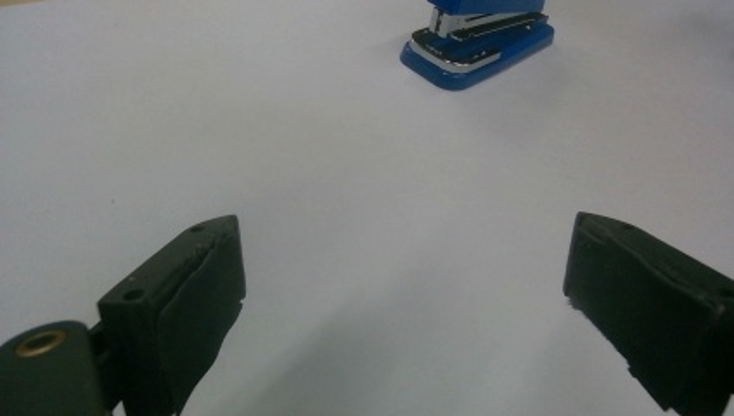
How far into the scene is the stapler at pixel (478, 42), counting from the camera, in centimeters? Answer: 26
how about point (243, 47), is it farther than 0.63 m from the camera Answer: Nope
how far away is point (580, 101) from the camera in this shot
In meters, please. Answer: 0.26
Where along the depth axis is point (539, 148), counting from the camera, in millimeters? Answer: 220
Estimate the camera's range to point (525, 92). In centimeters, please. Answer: 26
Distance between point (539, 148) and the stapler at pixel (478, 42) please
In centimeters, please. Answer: 9
